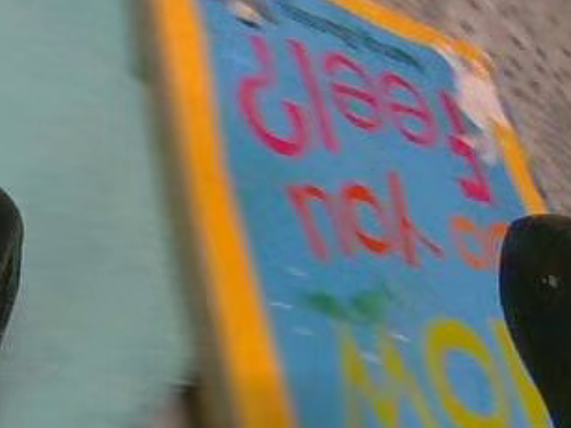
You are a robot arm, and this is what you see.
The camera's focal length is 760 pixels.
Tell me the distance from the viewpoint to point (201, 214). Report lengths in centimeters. 15.2 cm
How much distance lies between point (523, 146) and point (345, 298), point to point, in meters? 0.149 m
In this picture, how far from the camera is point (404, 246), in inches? 7.8 in
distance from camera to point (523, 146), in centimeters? 29.2 cm
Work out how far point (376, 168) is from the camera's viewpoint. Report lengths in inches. 8.1 in
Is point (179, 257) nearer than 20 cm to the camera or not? yes
